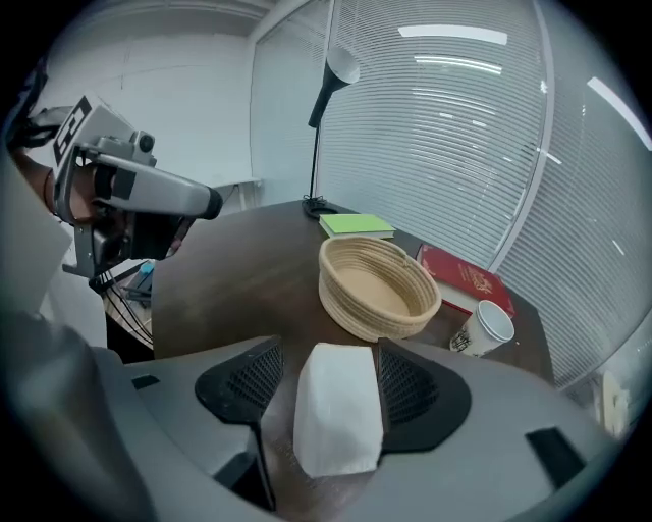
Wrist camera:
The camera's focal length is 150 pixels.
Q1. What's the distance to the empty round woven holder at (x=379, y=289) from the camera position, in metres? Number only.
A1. 0.295

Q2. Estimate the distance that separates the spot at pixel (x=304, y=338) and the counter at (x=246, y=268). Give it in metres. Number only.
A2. 0.207

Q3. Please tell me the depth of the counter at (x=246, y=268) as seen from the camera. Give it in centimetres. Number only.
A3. 31.9

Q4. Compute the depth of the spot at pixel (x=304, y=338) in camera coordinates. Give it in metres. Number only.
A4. 0.209

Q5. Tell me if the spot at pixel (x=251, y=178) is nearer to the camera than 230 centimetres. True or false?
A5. True.

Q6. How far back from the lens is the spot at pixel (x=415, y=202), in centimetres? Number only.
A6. 60.7

